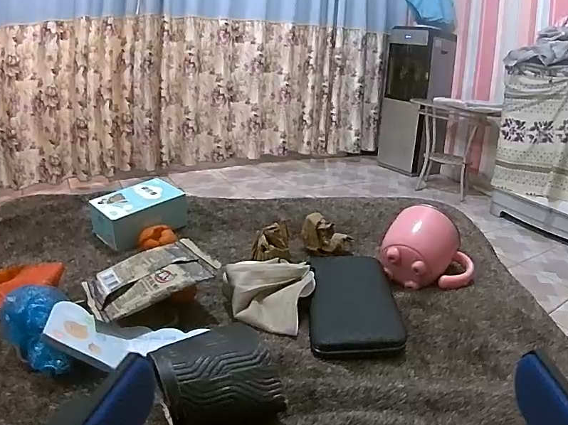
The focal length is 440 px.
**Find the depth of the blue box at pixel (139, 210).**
Looks like 48.8 centimetres.

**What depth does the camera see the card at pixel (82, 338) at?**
The card at pixel (82, 338) sits about 29.1 centimetres away.

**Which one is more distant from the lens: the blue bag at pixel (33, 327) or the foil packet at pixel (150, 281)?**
The foil packet is deeper.

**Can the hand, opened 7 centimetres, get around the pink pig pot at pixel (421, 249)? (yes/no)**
No

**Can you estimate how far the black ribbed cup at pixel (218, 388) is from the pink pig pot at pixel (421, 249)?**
Looks like 26.7 centimetres.

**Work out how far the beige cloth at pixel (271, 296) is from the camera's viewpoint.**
Looks like 39.5 centimetres.

